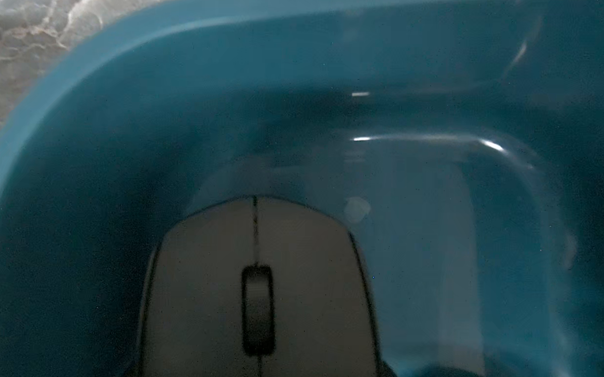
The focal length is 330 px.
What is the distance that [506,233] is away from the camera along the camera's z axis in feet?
0.38

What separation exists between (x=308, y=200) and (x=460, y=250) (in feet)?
0.17

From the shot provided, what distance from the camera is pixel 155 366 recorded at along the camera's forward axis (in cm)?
6.8

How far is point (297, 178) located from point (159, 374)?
0.07 metres

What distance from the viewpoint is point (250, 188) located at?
4.26 inches

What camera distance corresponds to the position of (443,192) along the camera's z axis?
116mm

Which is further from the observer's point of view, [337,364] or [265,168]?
[265,168]

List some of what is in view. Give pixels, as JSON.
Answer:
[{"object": "black mouse", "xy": [258, 257]}]

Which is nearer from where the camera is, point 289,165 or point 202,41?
point 202,41

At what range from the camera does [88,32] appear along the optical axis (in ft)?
0.38

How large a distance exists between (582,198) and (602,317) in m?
0.04

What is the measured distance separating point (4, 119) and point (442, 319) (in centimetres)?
17.3

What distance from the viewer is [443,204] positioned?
116 millimetres

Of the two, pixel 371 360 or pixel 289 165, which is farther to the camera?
pixel 289 165

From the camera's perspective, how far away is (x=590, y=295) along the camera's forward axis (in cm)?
11.3

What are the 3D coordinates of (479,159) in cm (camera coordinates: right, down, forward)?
(5.7, -0.9, 11.5)

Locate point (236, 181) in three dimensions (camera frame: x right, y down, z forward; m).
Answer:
(-0.022, -0.002, 0.108)

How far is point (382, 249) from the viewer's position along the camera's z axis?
0.381 feet
